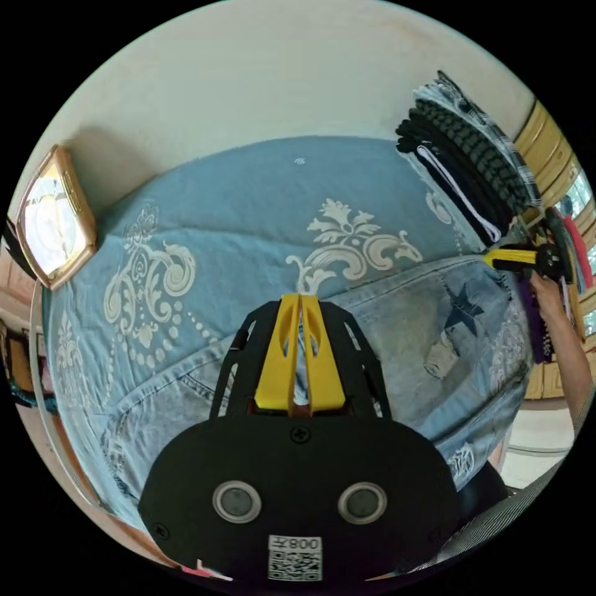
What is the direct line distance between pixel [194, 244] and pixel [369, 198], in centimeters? 38cm.
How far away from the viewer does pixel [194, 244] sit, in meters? 0.28m.
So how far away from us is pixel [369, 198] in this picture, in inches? 13in.
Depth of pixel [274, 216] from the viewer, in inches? 12in.
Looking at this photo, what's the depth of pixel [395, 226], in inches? 13in.
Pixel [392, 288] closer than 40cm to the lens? Yes.
